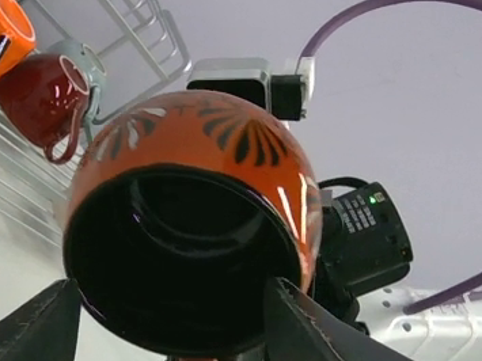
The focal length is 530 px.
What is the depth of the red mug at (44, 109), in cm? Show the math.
Physical size ≈ 10.2 cm
Edges: (20, 131), (83, 76)
Size in the image = √((83 − 20)² + (131 − 76)²) = 84 px
Distance from the camera = focal length × physical size / size in the image = 530 × 10.2 / 84 = 64.4 cm
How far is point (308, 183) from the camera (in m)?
0.16
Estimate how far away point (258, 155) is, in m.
0.15
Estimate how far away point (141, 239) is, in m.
0.19
